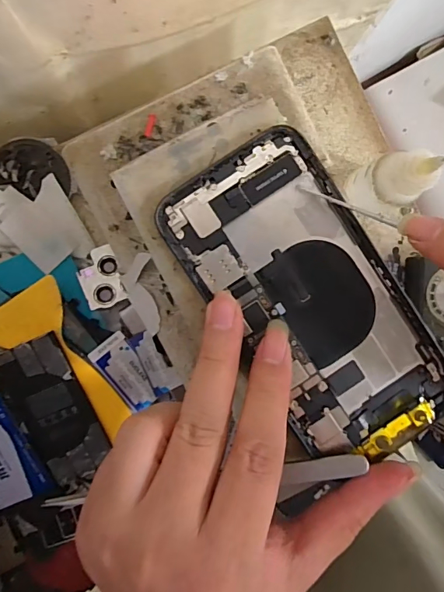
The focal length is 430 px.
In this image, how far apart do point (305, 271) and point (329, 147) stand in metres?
0.166

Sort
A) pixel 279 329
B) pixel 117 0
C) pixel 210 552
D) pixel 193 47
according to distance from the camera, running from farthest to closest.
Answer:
1. pixel 193 47
2. pixel 117 0
3. pixel 279 329
4. pixel 210 552

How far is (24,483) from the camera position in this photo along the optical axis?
1.011ft

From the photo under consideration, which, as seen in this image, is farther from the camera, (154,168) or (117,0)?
(117,0)

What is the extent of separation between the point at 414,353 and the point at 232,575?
118 millimetres

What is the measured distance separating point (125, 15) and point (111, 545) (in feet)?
1.074

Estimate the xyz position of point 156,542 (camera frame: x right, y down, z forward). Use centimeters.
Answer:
(-2.3, 8.7, 15.8)

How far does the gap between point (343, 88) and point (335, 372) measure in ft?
0.738

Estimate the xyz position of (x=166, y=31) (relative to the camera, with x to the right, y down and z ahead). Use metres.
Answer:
(-0.045, -0.215, 0.343)

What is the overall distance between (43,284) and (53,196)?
0.065m

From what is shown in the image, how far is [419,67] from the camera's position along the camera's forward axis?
29.31 inches

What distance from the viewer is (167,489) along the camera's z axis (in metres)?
0.164

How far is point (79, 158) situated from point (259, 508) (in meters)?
0.198

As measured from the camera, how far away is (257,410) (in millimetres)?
170

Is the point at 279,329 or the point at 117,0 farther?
the point at 117,0

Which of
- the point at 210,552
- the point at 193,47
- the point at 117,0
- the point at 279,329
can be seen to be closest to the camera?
the point at 210,552

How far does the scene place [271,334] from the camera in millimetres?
183

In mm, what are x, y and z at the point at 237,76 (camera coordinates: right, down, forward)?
(9, -124, 237)

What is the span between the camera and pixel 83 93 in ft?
1.243

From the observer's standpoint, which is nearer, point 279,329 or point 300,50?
point 279,329

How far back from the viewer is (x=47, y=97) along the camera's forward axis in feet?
1.179

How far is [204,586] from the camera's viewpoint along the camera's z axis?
5.92 inches

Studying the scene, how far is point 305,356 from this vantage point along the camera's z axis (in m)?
0.194
